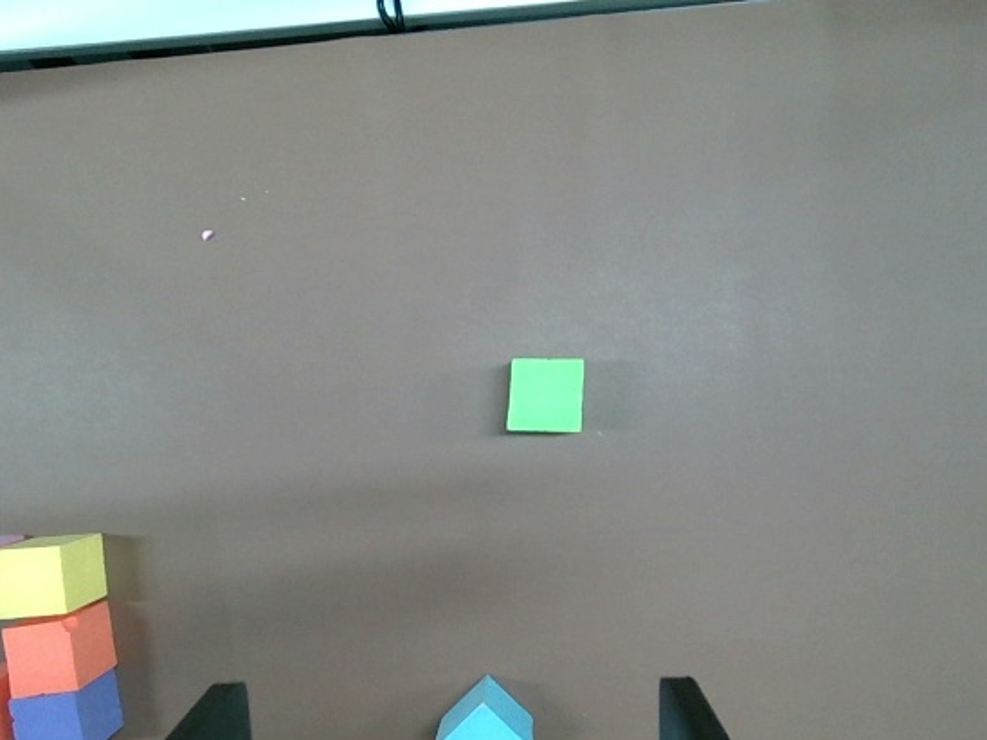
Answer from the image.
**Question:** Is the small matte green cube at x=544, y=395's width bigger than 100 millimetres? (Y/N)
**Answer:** N

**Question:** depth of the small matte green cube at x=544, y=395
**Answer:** About 561 millimetres

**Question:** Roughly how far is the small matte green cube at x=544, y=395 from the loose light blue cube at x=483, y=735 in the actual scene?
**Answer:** About 288 millimetres

